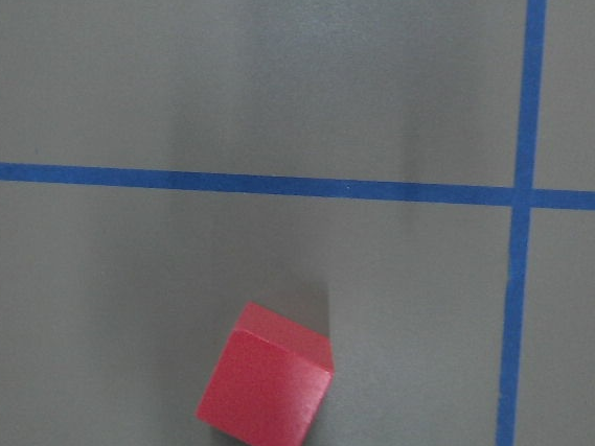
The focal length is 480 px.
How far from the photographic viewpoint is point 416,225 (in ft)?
0.875

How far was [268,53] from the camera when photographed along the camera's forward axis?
26.3cm

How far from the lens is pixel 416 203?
0.872ft

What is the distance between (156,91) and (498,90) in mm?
186

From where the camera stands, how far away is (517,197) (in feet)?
0.864

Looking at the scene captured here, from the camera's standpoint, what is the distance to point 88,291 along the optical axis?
27.7cm

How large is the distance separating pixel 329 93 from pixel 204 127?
0.072m

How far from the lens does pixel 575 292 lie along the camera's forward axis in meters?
0.266

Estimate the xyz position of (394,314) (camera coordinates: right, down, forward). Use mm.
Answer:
(54, 51, 271)

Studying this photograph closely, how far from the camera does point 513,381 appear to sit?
0.271 meters

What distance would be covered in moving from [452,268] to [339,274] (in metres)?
0.062

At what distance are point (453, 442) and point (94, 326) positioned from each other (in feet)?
0.709

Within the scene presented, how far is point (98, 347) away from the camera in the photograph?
280mm

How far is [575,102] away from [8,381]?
35.8 cm

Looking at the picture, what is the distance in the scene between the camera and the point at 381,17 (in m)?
0.259

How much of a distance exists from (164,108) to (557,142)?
214 millimetres

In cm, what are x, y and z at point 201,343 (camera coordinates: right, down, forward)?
(-5.5, 6.9, 27.7)

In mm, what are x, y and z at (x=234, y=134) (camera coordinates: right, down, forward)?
(-35, -49, 267)
